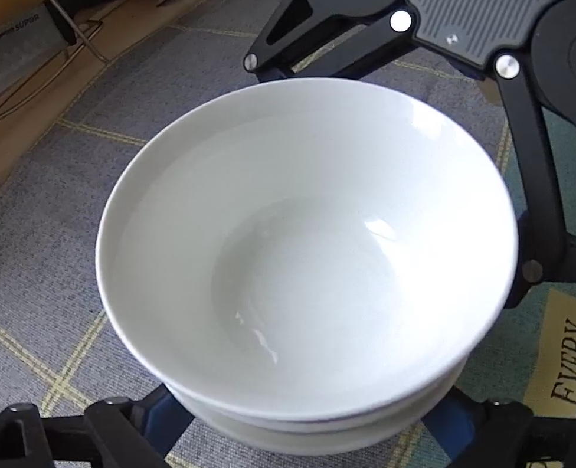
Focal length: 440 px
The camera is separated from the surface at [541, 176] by 4.4in.
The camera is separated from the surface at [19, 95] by 13.3in.
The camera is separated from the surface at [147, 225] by 4.8in.
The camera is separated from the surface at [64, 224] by 9.6in.
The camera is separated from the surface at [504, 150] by 9.8in.
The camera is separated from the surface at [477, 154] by 4.4in.
